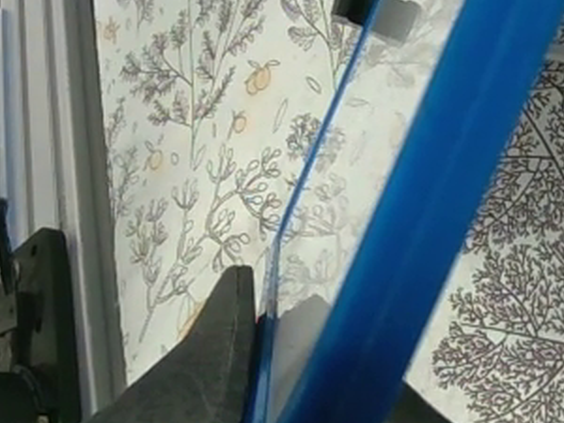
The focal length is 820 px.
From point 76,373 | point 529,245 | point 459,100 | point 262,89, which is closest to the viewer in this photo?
point 459,100

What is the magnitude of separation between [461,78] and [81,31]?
430 millimetres

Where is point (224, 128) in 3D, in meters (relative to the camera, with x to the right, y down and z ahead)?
(-0.024, -0.034, 0.335)

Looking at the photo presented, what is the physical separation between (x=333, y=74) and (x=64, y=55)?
20.8cm

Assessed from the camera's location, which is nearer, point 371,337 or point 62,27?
point 371,337

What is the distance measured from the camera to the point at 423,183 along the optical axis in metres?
0.064

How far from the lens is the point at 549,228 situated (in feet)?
0.739

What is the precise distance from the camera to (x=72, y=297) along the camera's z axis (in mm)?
386

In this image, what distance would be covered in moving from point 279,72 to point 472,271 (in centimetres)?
12.2

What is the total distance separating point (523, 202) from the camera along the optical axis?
0.232 meters

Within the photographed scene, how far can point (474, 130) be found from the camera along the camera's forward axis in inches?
2.49

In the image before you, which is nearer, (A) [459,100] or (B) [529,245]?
(A) [459,100]

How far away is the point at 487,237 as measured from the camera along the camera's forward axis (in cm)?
23.8

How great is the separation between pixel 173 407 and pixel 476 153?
0.041 meters

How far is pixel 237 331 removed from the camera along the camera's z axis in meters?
0.108

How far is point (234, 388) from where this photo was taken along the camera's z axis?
0.090 metres

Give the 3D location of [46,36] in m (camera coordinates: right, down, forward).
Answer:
(-0.138, -0.102, 0.470)

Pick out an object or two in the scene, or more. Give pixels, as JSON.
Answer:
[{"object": "black clip", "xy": [378, 8]}]
